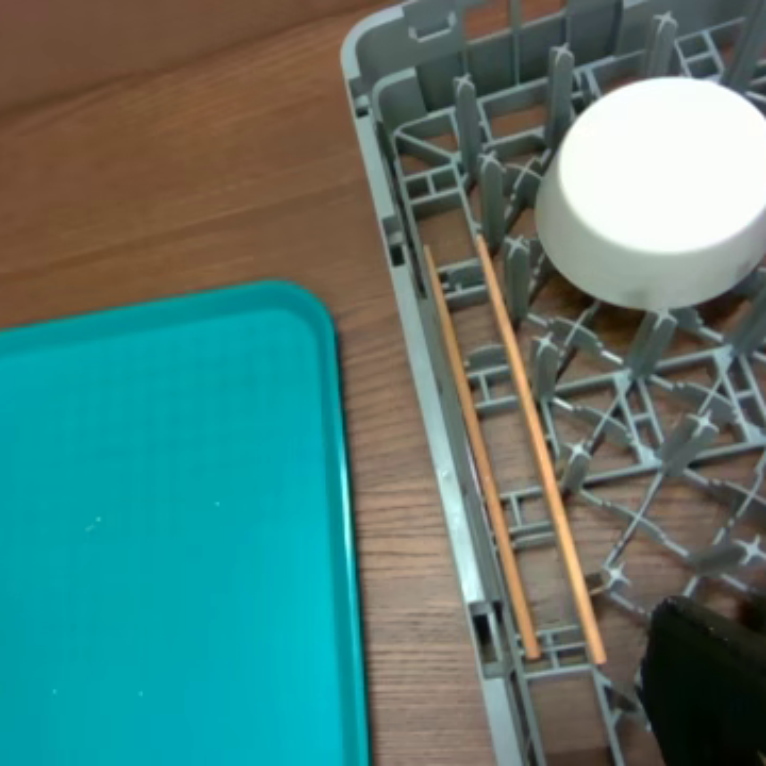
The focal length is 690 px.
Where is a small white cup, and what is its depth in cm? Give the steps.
Location: (658, 190)
Edge pixels: (642, 307), (674, 77)
Apparent size = √((674 − 642)² + (307 − 77)²) = 232 px
Actual size ≈ 11.4 cm
Depth = focal length × actual size ÷ apparent size = 690 × 11.4 ÷ 232 = 33.9 cm
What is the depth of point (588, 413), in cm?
37.7
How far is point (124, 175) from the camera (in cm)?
55.1
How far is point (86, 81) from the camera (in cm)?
58.8
